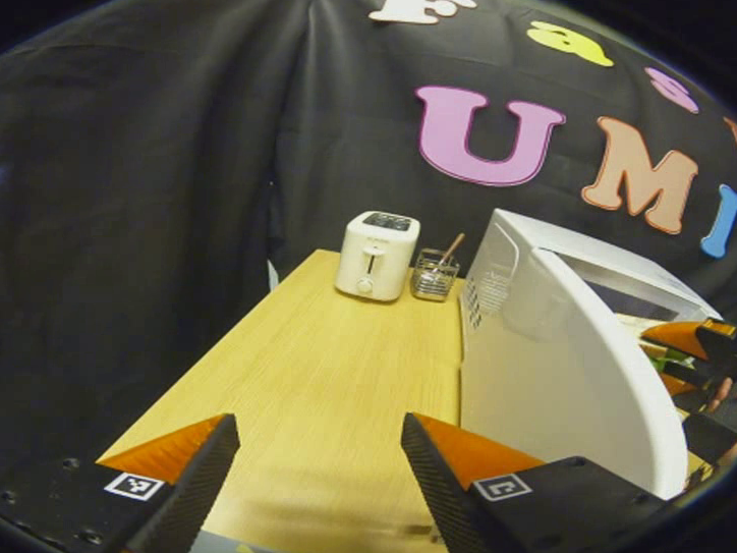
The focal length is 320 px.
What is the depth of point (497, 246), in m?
0.446
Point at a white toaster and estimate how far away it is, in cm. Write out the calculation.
Pixel: (380, 239)
Opposite edges: (343, 247), (409, 262)
Apparent size = sqrt((409 - 343)^2 + (262 - 247)^2) = 68 px
Physical size ≈ 11.7 cm
Distance = focal length * physical size / apparent size = 320 * 11.7 / 68 = 55.1 cm
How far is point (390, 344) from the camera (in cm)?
48.5
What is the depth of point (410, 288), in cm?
64.9
